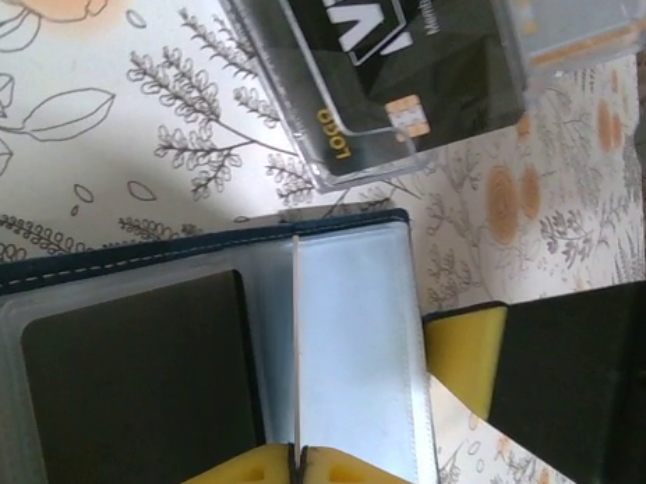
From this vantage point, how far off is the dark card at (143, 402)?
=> Approx. 0.103 m.
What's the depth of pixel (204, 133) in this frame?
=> Approx. 0.130 m.
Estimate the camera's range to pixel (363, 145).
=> Approx. 0.152 m.
